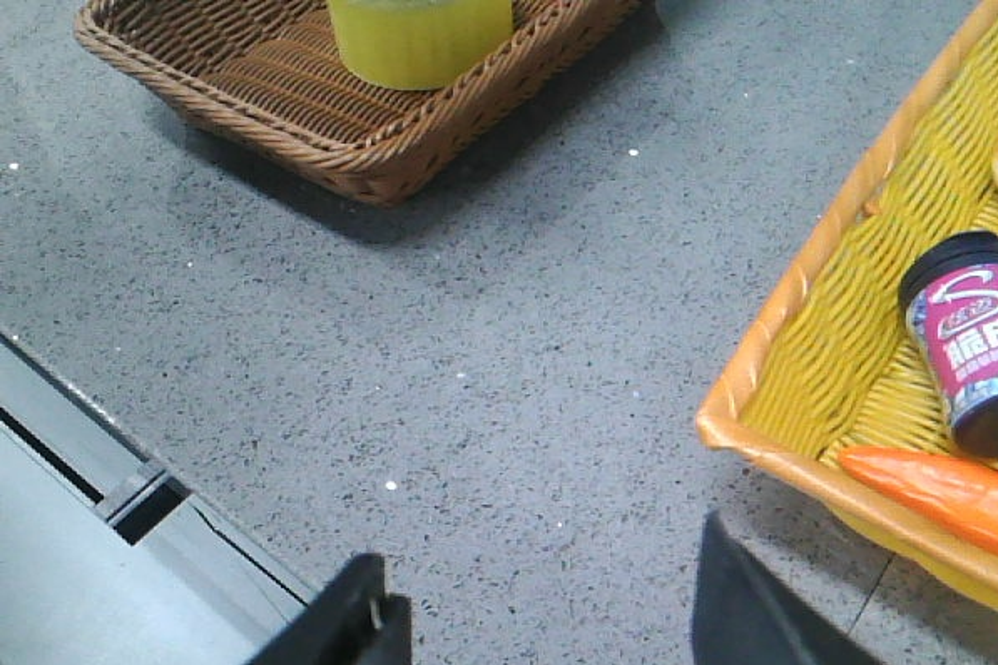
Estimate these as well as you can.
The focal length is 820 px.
Find: distance between gripper tips and the toy carrot.
A. 0.113 metres
B. 0.226 metres

B

Identify whether the yellow basket at pixel (826, 375) is left or right of the gripper in the image.
A. left
B. right

B

Is the pink label leftward or rightward of the gripper?
A. right
B. left

A

